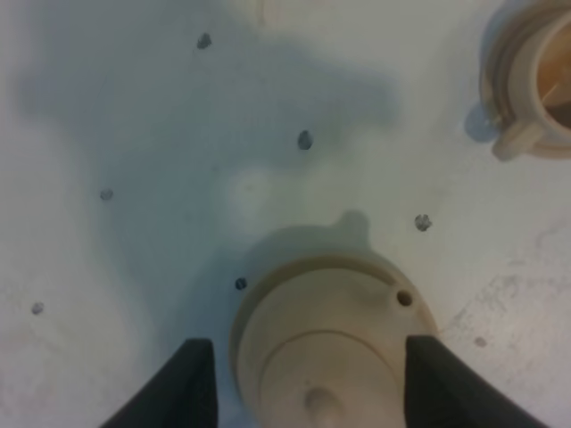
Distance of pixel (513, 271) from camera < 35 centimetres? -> yes
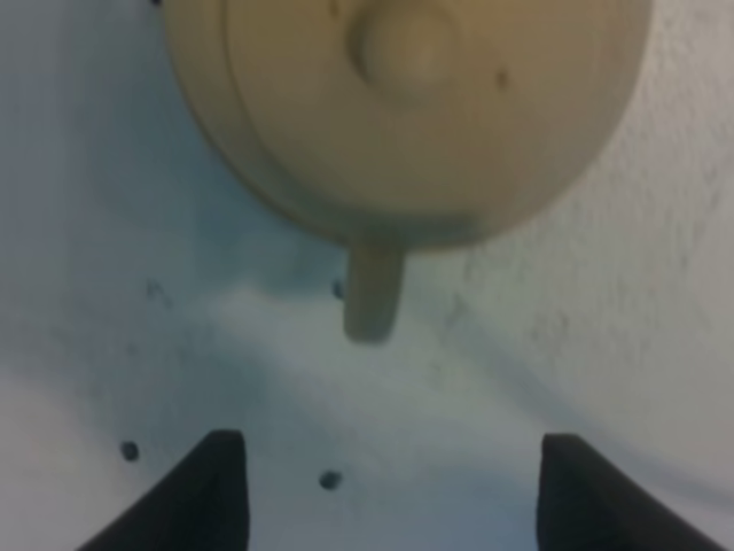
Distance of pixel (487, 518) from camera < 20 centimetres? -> no
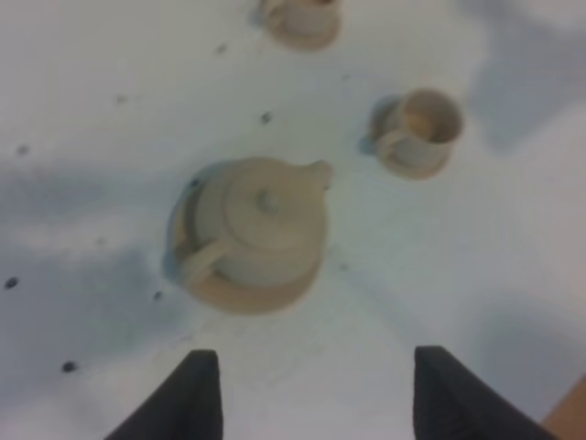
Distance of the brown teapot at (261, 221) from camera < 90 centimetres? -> yes
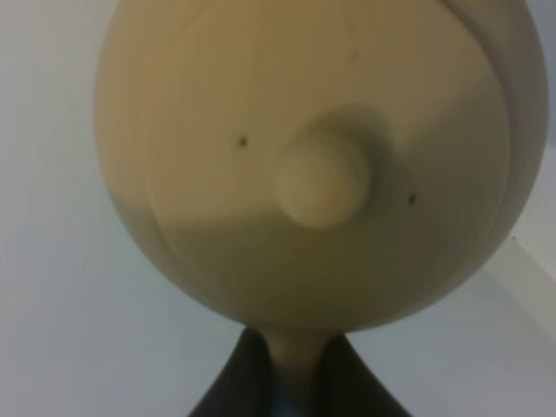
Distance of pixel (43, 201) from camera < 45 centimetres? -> yes
